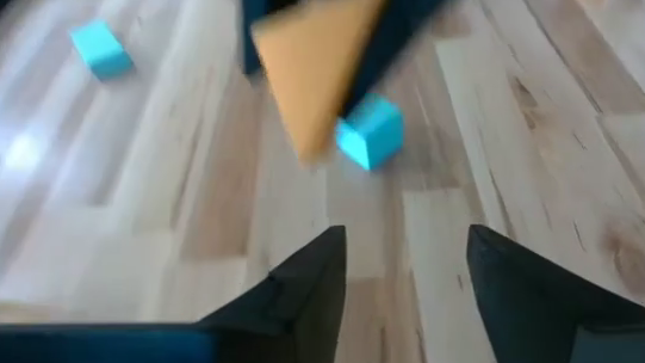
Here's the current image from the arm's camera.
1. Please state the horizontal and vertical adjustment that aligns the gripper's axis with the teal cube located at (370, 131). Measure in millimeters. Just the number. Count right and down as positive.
(-14, -4)
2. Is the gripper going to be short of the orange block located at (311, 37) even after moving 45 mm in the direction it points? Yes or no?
No.
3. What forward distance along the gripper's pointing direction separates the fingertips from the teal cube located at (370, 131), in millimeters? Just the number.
122
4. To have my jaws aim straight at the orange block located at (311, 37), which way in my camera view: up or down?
up
